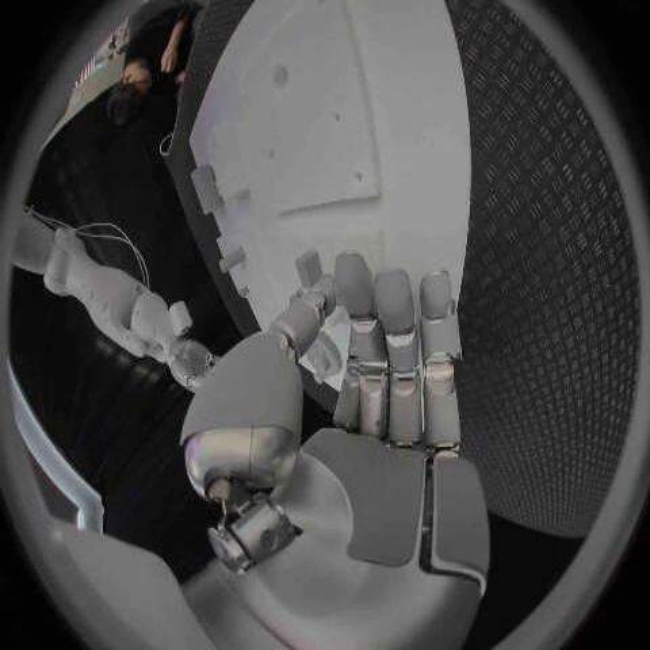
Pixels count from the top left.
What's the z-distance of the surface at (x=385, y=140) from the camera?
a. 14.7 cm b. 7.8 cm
b.

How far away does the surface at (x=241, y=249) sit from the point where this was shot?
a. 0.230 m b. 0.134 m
a.

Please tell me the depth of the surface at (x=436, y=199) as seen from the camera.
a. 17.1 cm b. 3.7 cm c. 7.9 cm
c.

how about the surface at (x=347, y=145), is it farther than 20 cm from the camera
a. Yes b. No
b.

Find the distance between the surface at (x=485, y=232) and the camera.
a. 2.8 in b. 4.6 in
a.

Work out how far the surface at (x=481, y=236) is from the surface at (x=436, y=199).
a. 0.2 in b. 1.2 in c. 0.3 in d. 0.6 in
b.

